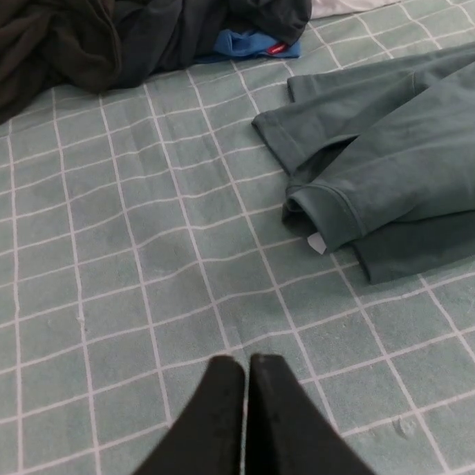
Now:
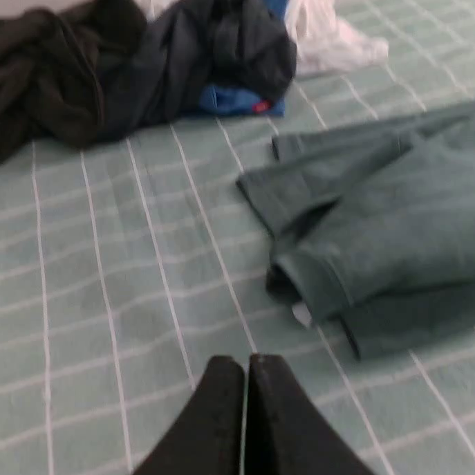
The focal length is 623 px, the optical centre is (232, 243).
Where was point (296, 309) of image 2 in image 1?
[311, 239]
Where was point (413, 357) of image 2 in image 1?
[421, 279]
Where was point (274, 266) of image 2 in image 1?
[290, 201]
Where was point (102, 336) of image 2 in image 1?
[129, 266]
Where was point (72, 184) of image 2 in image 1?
[93, 128]
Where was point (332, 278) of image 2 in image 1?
[346, 204]
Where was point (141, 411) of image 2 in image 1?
[168, 330]
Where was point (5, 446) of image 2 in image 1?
[44, 363]
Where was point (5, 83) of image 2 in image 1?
[25, 30]
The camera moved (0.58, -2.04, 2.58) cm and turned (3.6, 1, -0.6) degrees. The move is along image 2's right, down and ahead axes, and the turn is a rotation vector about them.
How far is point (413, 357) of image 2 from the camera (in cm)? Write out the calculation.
Same point in image 1: (421, 279)
Lens distortion: small
With the camera's turn undone = (421, 279) rotated by (-3.6, -1, 0.6) degrees = (410, 320)
Parallax in y = 320 − 357 = -37 px
Pixels from centre = 320 − 243 = 77 px
Depth = (focal length × move down − pixels from centre × move ahead) / parallax = (623 × (-2.04) − 77 × 2.58) / (-37) = (-1270.92 − 198.66) / (-37) = -1469.58 / (-37) = 39.7 cm
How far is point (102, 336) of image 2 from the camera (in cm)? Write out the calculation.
Same point in image 1: (129, 266)
Lens distortion: small
With the camera's turn undone = (129, 266) rotated by (-3.6, -1, 0.6) degrees = (117, 304)
Parallax in y = 304 − 336 = -32 px
Pixels from centre = 304 − 243 = 61 px
Depth = (focal length × move down − pixels from centre × move ahead) / parallax = (623 × (-2.04) − 61 × 2.58) / (-32) = (-1270.92 − 157.38) / (-32) = -1428.3 / (-32) = 44.6 cm
